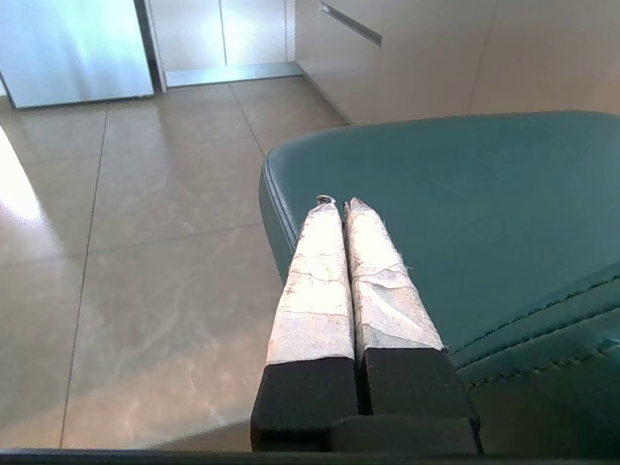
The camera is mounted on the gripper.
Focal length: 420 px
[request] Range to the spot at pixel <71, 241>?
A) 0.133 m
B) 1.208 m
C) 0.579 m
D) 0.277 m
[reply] B)
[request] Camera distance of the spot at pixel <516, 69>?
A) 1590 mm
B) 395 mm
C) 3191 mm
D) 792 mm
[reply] D)
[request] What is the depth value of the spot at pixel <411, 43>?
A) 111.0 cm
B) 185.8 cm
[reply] A)
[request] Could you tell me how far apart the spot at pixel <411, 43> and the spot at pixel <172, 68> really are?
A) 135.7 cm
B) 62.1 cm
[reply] A)
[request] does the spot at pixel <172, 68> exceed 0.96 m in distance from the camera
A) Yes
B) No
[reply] A)
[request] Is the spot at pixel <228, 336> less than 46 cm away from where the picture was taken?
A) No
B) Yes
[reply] A)
